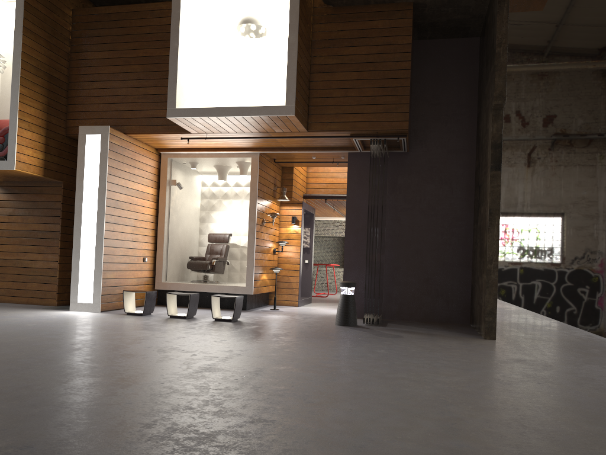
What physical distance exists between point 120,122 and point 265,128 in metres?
2.73

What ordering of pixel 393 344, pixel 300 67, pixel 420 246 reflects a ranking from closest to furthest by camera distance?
pixel 393 344 < pixel 300 67 < pixel 420 246

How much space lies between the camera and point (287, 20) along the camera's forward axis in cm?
939

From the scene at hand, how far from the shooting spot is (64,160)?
30.8 ft

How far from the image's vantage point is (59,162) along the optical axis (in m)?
9.26

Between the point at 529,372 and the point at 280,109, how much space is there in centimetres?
482

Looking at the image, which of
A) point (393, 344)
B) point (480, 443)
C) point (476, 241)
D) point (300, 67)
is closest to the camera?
point (480, 443)

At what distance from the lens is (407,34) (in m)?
8.15

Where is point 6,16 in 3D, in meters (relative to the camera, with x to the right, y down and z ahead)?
(-5.53, -4.42, 9.77)

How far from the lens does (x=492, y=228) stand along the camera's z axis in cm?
724

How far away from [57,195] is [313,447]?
27.3 ft

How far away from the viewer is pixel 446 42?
940cm

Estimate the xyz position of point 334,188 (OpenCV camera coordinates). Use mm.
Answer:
(772, -1598, 12775)

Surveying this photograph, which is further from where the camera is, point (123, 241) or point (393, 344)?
point (123, 241)

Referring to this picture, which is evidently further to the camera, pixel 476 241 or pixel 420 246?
pixel 420 246

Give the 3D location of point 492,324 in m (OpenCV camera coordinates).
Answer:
(2.60, 0.97, 7.20)

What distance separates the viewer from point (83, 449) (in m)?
2.49

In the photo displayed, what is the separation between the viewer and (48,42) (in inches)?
349

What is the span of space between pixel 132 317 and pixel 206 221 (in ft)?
13.9

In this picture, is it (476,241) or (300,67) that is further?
(476,241)

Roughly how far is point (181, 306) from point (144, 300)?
0.76 meters

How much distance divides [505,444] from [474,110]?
7616 millimetres

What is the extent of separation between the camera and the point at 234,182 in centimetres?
1179
